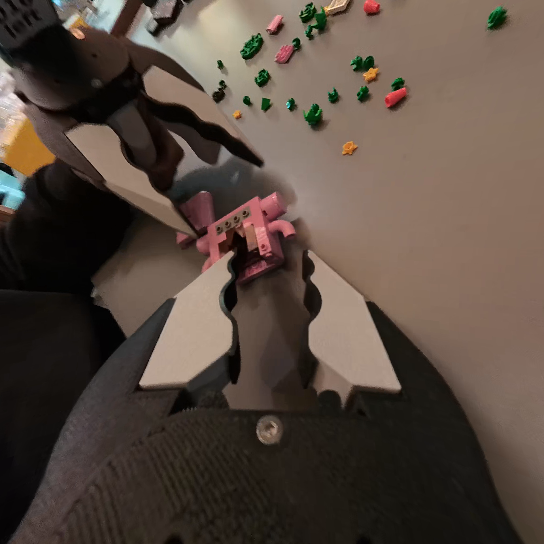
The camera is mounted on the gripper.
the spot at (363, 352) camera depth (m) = 0.071
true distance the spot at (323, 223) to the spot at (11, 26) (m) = 0.222
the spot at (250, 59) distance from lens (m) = 0.261
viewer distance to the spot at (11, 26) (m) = 0.136
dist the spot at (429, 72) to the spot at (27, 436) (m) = 0.377
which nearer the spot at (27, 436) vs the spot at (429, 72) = spot at (429, 72)
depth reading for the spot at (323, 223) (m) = 0.157
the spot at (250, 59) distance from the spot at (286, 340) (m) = 0.311
